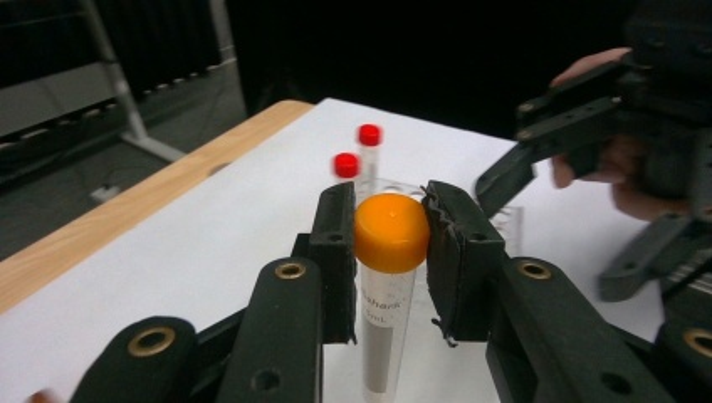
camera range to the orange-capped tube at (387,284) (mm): 95
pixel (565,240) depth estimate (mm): 384
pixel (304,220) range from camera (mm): 407
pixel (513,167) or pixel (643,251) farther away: pixel (513,167)
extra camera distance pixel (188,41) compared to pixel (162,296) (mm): 1952
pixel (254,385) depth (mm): 48
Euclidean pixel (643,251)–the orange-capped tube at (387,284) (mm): 114
